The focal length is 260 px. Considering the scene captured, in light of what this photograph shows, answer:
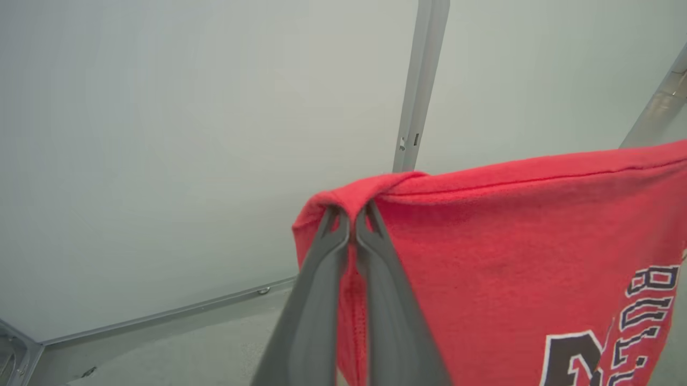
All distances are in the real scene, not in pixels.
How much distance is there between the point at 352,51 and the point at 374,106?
111 millimetres

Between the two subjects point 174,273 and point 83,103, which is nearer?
point 83,103

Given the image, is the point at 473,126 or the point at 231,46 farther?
the point at 473,126

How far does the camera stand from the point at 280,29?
1.167ft

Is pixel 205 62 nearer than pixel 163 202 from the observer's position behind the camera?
Yes

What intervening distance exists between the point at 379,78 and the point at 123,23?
0.362 m

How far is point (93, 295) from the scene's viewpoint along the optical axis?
49.1cm

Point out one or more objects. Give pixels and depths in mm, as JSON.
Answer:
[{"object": "pale panel wall", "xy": [161, 133], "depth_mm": 376}]

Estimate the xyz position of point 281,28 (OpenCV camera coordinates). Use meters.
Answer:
(-0.084, -0.215, 0.356)

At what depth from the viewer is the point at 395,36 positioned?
1.401 feet

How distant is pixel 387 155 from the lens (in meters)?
0.580

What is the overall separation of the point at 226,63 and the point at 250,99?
0.193 ft

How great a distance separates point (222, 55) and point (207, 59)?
2.0 centimetres

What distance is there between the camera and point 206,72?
35.3 centimetres

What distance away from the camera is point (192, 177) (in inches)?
17.13

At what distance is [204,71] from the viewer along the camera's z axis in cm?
35.2

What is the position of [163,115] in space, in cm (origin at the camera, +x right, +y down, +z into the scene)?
(-25.2, -9.9, 36.4)

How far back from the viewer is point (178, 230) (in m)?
0.487
